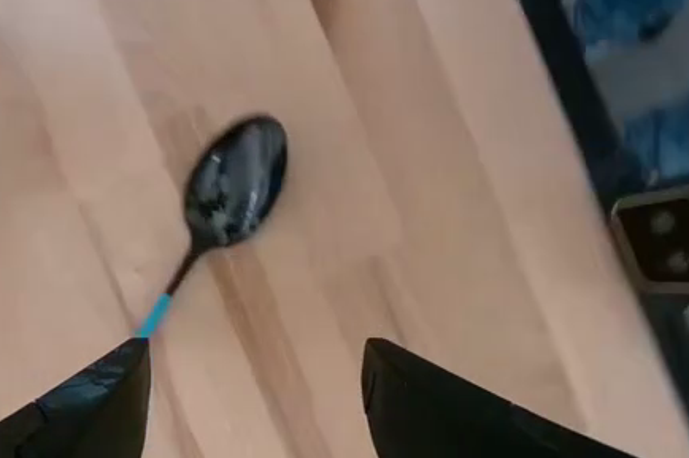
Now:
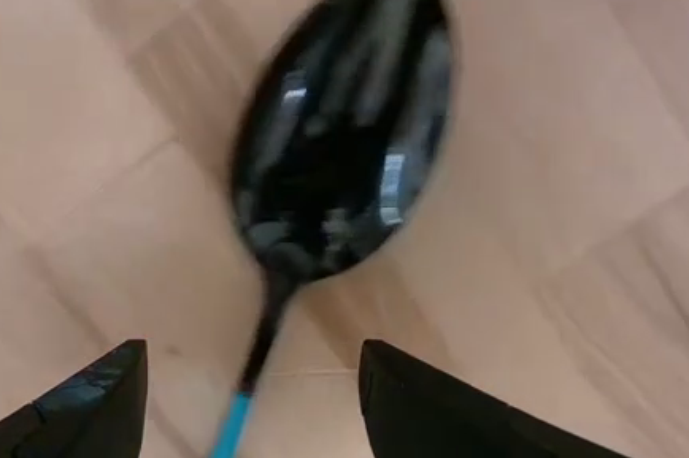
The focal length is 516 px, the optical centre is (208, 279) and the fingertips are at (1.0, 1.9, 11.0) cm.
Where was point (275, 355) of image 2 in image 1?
[187, 280]
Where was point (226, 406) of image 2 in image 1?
[156, 298]
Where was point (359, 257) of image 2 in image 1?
[236, 239]
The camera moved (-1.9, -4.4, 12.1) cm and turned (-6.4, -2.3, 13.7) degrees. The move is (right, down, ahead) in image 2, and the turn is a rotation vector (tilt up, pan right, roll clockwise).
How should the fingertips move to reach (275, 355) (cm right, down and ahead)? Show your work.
Same point in image 1: (187, 280)
Lens distortion: small
Without the rotation = (187, 280) rotated by (6.4, 2.3, -13.7) degrees = (201, 225)
Shift in y = 225 - 355 = -130 px
Pixels from centre = 225 - 279 = -54 px
Depth = (focal length * move down - pixels from centre * move ahead) / shift = (516 * (-4.4) - (-54) * 12.1) / (-130) = (-2270.4 - (-653.4)) / (-130) = -1617 / (-130) = 12.4 cm
Right of the camera = (x - centre x) * depth / focal length = (275 - 208) * 12.4 / 516 = 1.6 cm
Down from the camera = (y - centre y) * depth / focal length = (355 - 279) * 12.4 / 516 = 1.8 cm
From the fingertips = (right, down, depth) - fingertips = (1.6, 1.8, 12.4) - (1.0, 1.9, 11.0) = (0.6, -0.1, 1.4) cm
Between the fingers? maybe
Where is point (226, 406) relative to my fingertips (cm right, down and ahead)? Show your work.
Same point in image 1: (156, 298)
Lens distortion: small
Without the rotation = (156, 298) rotated by (6.4, 2.3, -13.7) degrees = (176, 250)
Shift in y = 250 - 406 = -156 px
Pixels from centre = 250 - 279 = -29 px
Depth = (focal length * move down - pixels from centre * move ahead) / shift = (516 * (-4.4) - (-29) * 12.1) / (-156) = (-2270.4 - (-350.9)) / (-156) = -1919.5 / (-156) = 12.3 cm
Right of the camera = (x - centre x) * depth / focal length = (226 - 208) * 12.3 / 516 = 0.4 cm
Down from the camera = (y - centre y) * depth / focal length = (406 - 279) * 12.3 / 516 = 3.0 cm
From the fingertips = (right, down, depth) - fingertips = (0.4, 3.0, 12.3) - (1.0, 1.9, 11.0) = (-0.6, 1.1, 1.3) cm
Between the fingers? maybe
